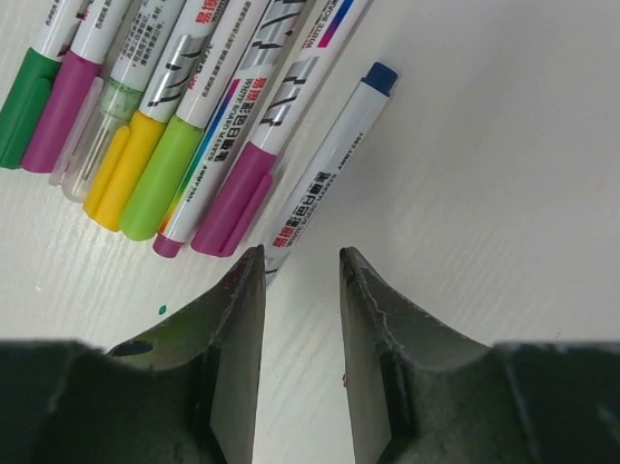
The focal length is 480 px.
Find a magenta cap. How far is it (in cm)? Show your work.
Location: (78, 72)
Edge pixels: (30, 172), (84, 59)
Span in pixels = √((84 - 30)² + (172 - 59)²) = 125 px
Physical span ≈ 4.0 cm
Distance from the camera = focal length × physical span / span in pixels = 480 × 4.0 / 125 = 15.4 cm
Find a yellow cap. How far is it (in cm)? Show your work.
Location: (137, 138)
Edge pixels: (98, 223), (146, 117)
Span in pixels = √((146 - 98)² + (223 - 117)²) = 116 px
Physical span ≈ 3.9 cm
Distance from the camera = focal length × physical span / span in pixels = 480 × 3.9 / 116 = 16.1 cm
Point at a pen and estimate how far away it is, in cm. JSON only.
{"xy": [248, 183], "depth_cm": 15.4}
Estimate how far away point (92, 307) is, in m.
0.176
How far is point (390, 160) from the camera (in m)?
0.161
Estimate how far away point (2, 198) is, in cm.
16.7
